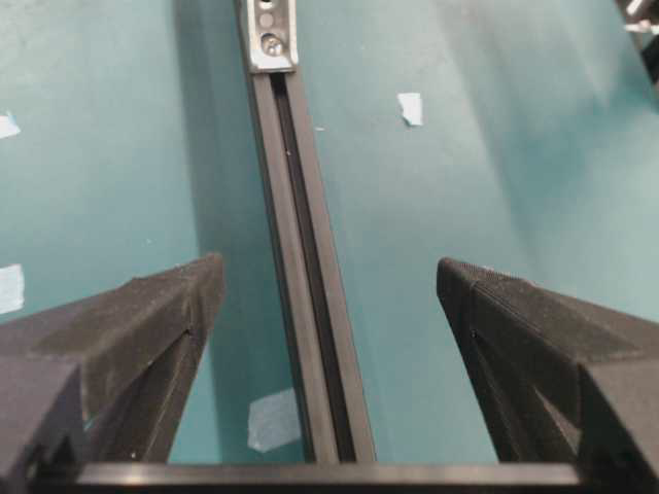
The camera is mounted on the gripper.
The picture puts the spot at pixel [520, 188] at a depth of 30.0 centimeters.
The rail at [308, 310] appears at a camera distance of 22.5 centimeters.
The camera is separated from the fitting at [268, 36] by 26.0 centimeters.
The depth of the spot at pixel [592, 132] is 31.9 centimeters.
